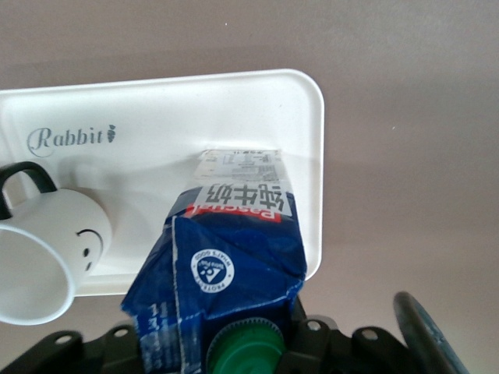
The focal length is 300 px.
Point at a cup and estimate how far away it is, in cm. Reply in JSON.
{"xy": [56, 234], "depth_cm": 23.2}
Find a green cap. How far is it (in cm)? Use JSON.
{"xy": [248, 347], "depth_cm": 10.4}
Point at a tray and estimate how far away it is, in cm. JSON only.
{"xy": [123, 143], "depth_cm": 27.8}
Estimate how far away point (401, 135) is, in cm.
28.0
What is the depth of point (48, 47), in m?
0.252
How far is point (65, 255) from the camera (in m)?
0.229
